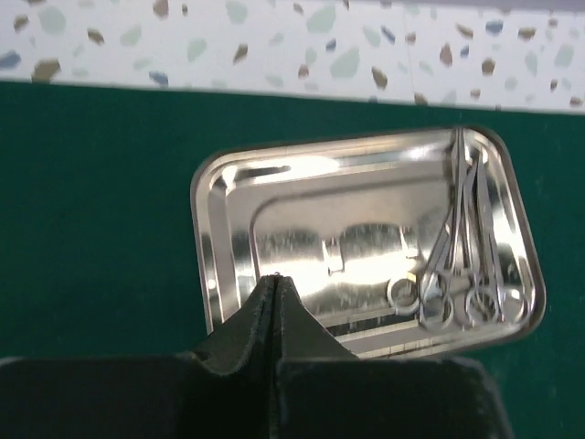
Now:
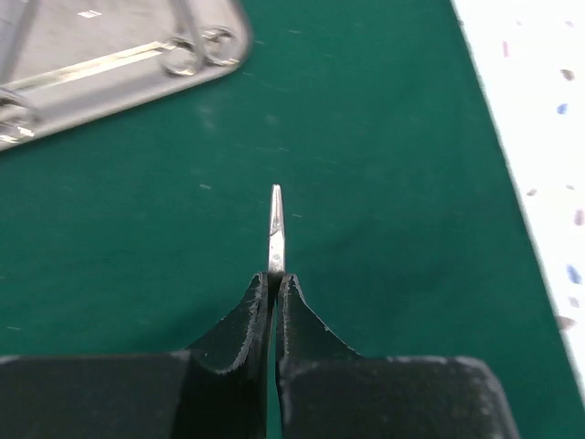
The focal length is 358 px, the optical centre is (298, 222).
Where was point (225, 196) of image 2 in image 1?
out of view
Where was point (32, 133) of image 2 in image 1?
hidden
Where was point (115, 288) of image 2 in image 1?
out of view
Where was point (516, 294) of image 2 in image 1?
out of view
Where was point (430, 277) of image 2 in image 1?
out of view
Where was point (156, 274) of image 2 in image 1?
out of view
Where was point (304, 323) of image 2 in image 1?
on the gripper
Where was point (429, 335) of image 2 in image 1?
out of view
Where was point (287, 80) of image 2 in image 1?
[569, 347]
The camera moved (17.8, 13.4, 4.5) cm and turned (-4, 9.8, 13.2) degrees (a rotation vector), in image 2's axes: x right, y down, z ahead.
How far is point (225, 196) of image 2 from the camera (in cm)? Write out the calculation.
In image 1: out of view, so can't triangulate
Estimated depth ~ 23.1 cm
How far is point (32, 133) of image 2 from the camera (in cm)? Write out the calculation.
In image 1: hidden, so can't triangulate
Estimated depth ~ 20.4 cm
